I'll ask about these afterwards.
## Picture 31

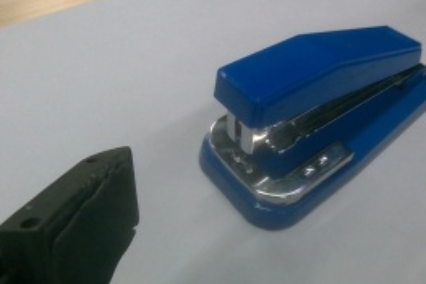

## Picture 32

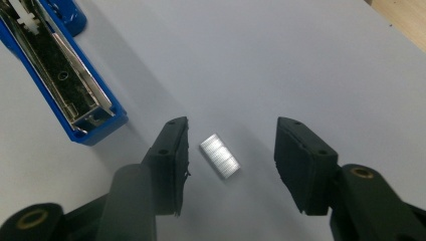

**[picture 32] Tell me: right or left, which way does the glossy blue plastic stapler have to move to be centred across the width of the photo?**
right

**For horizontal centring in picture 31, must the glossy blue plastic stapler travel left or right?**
left

